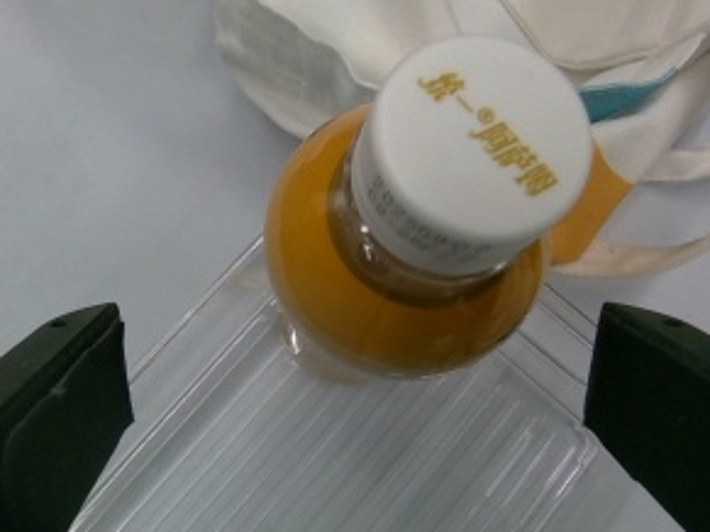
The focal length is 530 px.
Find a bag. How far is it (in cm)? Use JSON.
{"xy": [311, 52], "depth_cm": 16.9}
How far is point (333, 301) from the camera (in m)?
0.097
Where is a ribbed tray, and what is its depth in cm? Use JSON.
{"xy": [291, 479], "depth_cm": 22.0}
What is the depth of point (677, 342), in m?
0.077
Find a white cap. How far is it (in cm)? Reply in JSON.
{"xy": [472, 157], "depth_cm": 6.7}
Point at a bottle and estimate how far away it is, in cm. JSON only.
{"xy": [425, 189], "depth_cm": 6.6}
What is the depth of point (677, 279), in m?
0.243
